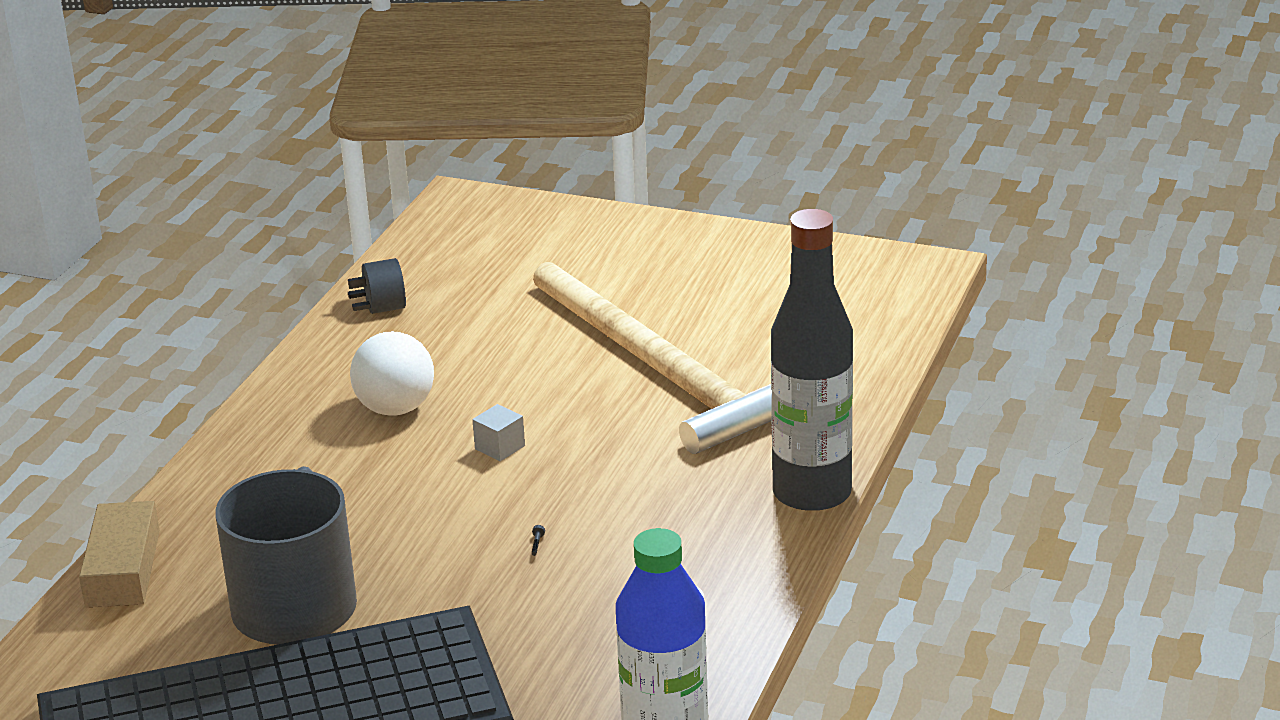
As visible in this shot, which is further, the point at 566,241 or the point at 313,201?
the point at 313,201

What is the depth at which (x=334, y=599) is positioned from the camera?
1.71 meters

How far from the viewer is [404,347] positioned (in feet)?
6.33

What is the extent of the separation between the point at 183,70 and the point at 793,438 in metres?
3.09

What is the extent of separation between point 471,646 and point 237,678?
15.9 cm

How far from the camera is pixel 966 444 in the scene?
11.399ft

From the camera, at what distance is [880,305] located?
2.08 m

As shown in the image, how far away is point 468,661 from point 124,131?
296.5 centimetres

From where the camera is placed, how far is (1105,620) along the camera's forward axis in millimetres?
3120

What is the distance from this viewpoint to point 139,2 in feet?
16.12

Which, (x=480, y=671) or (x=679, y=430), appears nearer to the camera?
(x=480, y=671)

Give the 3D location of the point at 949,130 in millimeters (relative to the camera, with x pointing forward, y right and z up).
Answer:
(4322, 547, 405)

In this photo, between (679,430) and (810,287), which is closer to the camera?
(810,287)

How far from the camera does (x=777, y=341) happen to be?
176.7 centimetres

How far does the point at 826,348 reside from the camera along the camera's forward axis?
1.75 metres

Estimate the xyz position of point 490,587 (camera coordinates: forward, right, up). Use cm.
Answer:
(176.1, -10.8, -16.4)

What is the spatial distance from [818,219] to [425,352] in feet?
1.24
